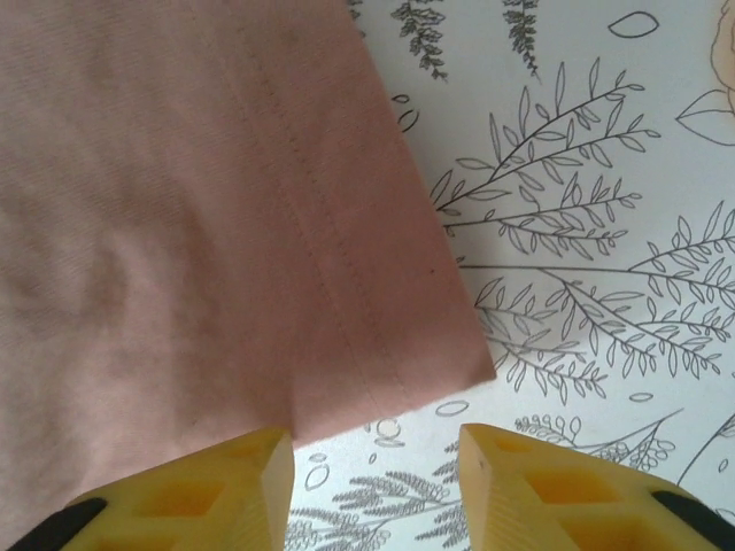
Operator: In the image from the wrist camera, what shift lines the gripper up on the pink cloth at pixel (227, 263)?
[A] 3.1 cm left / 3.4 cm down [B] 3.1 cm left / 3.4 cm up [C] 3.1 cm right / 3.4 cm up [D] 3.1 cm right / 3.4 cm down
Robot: B
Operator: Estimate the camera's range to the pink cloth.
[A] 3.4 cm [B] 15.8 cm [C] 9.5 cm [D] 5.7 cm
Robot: C
